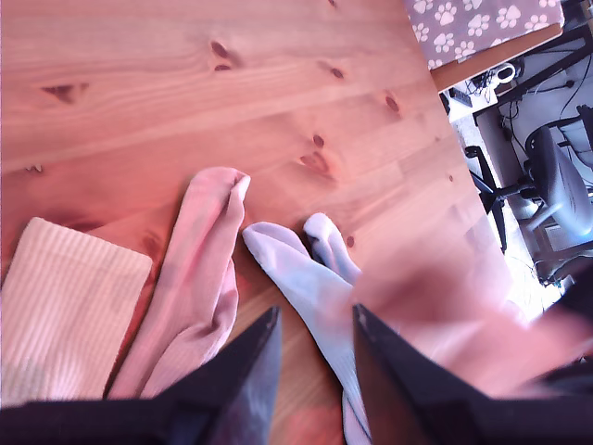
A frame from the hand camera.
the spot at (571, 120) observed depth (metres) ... 2.059
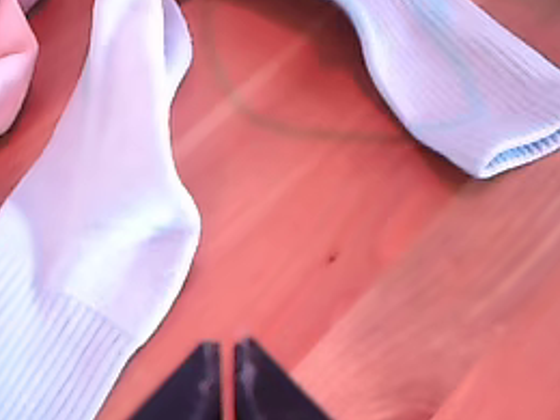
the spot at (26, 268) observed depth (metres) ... 0.333
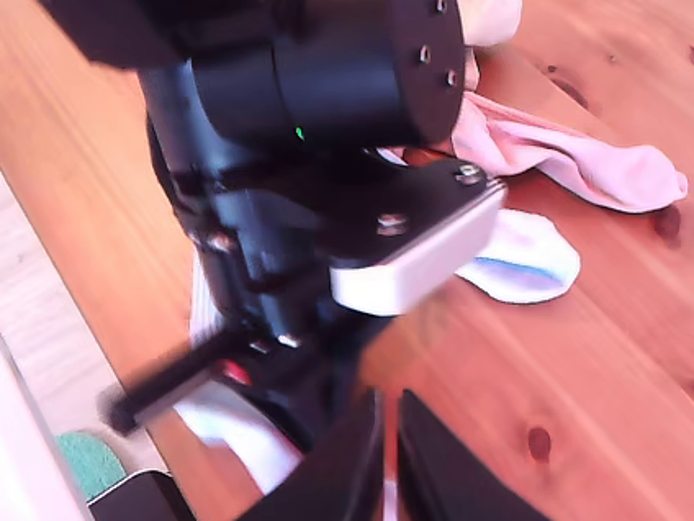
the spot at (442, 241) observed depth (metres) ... 0.231
